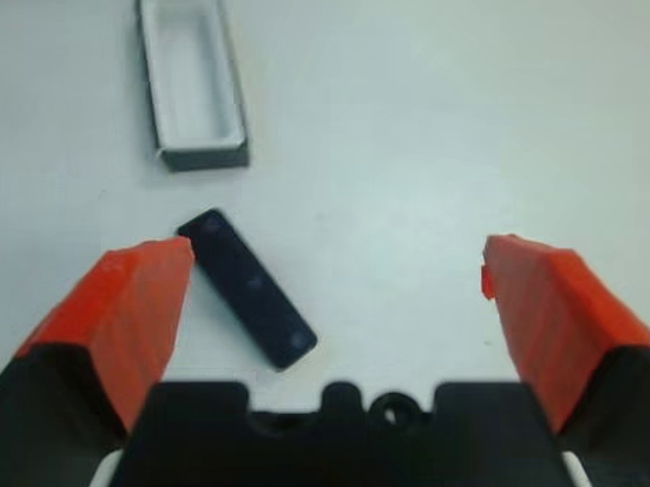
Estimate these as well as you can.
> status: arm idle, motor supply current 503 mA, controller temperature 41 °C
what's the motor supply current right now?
503 mA
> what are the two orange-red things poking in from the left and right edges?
they're the fingers of the gripper.
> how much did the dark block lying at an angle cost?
can't tell from a photo
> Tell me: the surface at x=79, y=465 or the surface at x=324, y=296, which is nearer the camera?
surface at x=79, y=465
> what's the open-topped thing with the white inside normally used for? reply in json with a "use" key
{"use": "holding small items"}
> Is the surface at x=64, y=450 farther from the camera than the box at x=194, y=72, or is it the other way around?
box at x=194, y=72
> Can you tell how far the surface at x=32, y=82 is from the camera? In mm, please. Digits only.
229
